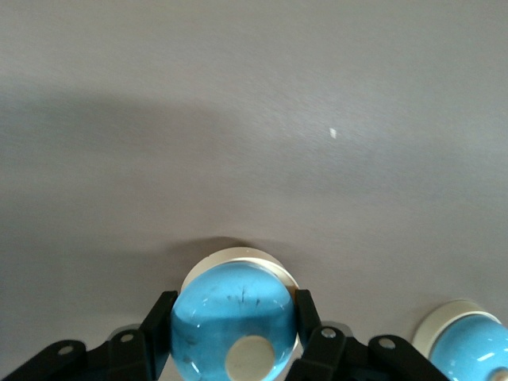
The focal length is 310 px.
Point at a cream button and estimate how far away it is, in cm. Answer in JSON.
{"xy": [250, 359], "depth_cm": 11.7}
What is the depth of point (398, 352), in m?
0.099
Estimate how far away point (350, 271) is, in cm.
19.2
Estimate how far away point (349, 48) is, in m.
0.164
